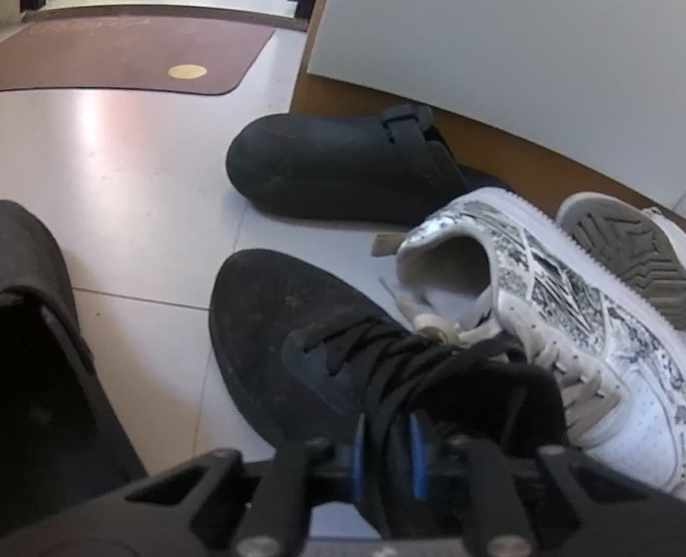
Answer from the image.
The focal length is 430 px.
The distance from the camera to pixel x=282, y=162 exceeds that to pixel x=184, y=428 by 11.4 centimetres.
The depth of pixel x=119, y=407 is 22.8 centimetres.
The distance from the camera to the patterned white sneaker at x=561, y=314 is 25.3 centimetres.
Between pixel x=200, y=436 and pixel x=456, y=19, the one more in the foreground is pixel x=200, y=436.
